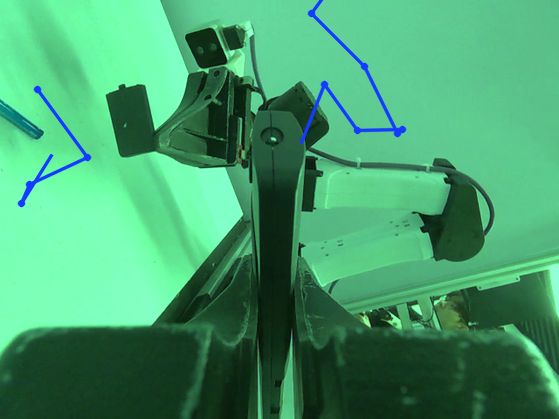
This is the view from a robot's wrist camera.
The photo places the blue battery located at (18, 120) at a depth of 0.289 m.
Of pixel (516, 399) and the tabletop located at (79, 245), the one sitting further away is the tabletop located at (79, 245).
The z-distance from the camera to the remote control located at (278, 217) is 0.085 m.
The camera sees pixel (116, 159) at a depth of 0.412 m.
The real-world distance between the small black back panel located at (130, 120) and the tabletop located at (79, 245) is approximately 0.133 m.
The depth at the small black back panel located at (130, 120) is 0.287 m.
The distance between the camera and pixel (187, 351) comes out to 0.038 m.
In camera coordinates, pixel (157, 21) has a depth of 0.644 m.
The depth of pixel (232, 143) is 0.353 m.
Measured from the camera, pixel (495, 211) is 0.799 m away.
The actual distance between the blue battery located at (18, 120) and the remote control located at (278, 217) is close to 0.314 m.
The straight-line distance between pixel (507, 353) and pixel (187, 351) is 0.033 m.
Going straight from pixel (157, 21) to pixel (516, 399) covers 0.767 m.
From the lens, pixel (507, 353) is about 0.033 m away.
